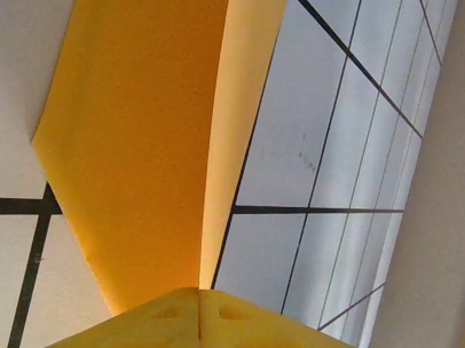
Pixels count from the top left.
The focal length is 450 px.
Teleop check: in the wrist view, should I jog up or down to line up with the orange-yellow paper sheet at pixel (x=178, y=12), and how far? up by 4.8 cm
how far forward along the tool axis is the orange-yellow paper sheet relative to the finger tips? 7.3 cm
